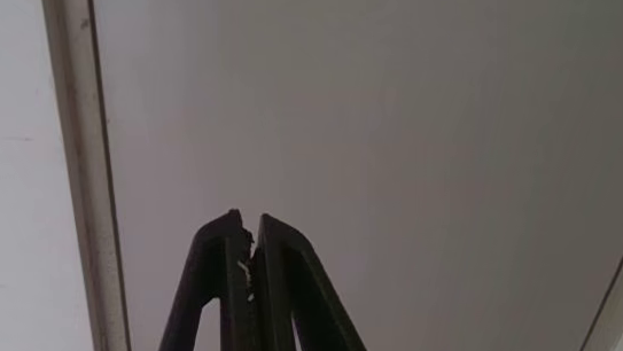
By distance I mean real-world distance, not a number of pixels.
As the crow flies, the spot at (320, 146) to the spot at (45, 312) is 368 mm.
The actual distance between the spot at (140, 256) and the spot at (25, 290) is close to 135 mm.
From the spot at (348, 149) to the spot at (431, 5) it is 147 mm.
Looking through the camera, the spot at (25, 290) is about 787 mm away.
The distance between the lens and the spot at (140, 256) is 801 mm.
